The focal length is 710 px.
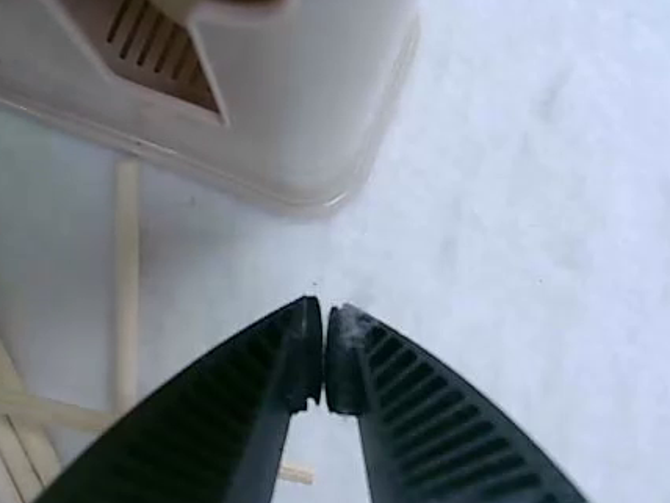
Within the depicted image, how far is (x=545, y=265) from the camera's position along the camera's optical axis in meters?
0.189

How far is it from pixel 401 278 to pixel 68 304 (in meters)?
0.086

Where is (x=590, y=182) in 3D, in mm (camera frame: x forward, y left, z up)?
(193, -70, 19)

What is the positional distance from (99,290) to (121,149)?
3.7cm

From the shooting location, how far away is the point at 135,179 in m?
0.187

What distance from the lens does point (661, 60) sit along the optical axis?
0.652 feet

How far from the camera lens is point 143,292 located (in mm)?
184

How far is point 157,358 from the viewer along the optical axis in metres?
0.182

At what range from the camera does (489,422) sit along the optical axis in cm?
10.1

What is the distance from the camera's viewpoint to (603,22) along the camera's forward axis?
0.655 ft

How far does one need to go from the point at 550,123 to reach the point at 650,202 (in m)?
0.035

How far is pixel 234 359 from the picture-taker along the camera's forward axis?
11.6 cm

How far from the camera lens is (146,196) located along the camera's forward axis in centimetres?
18.7

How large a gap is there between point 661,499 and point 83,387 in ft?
0.487

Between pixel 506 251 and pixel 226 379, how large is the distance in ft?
0.337

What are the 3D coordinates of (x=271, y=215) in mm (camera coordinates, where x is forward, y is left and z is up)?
(188, 17, 10)

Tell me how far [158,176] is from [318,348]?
8.1 cm

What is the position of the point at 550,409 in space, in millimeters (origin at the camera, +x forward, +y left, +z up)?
(185, -55, -41)
